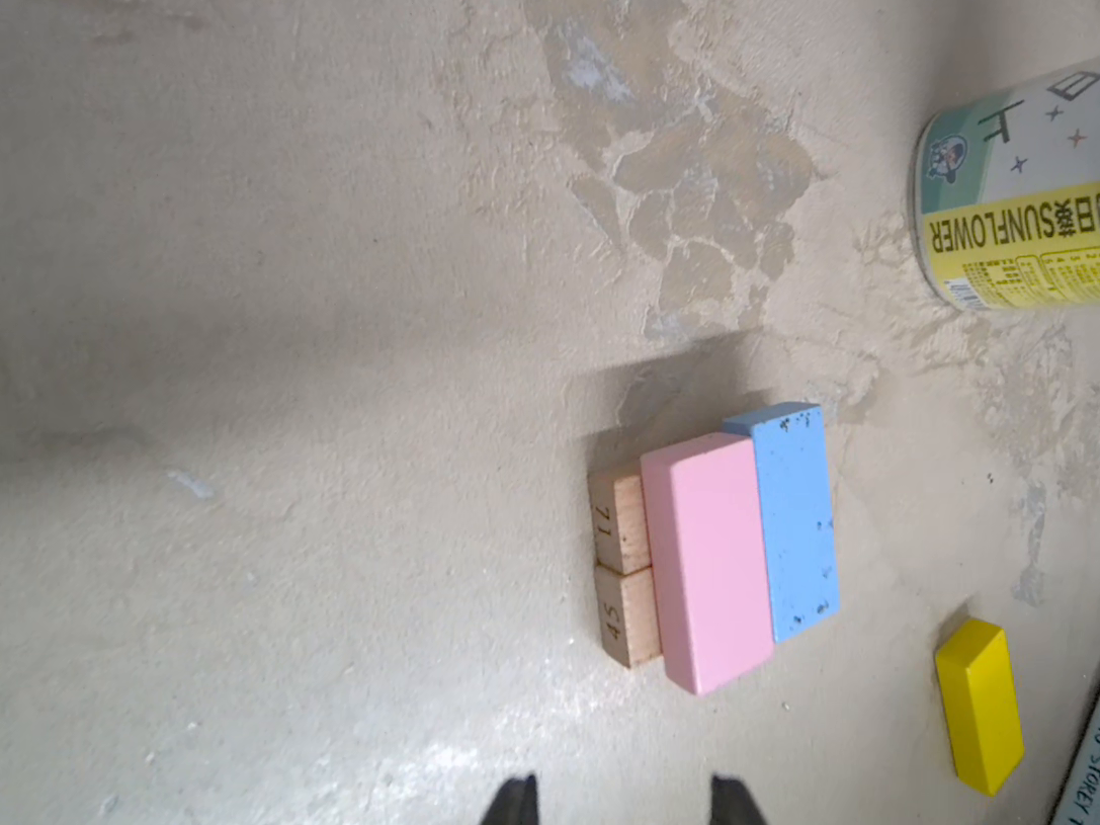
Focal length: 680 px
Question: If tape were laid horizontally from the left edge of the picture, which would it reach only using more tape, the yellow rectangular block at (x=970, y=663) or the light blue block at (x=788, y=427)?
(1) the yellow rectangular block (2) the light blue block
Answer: 1

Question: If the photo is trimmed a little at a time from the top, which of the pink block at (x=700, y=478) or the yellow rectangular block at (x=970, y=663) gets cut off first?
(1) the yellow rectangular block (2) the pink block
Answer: 2

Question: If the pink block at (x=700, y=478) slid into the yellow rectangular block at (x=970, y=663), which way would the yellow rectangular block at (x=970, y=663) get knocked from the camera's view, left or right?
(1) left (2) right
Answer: 2

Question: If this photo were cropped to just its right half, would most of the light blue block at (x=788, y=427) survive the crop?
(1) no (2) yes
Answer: 2

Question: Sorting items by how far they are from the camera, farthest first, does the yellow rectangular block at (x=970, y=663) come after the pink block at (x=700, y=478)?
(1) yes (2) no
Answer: 2

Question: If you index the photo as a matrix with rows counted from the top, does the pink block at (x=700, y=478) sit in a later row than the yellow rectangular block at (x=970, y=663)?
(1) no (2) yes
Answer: 1

